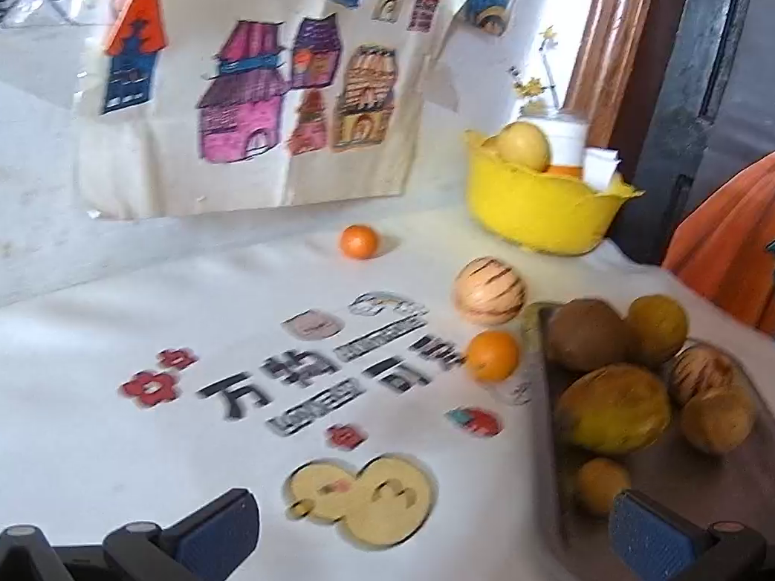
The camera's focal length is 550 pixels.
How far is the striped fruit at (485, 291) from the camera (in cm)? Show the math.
True size ≈ 5.4 cm
Endpoints: (452, 291), (526, 291)
Size in pixels = 526 - 452 = 74 px
Depth = focal length * true size / size in pixels = 550 * 5.4 / 74 = 40.1 cm
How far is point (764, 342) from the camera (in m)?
0.577
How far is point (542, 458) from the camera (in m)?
0.275
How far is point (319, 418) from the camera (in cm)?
27.8
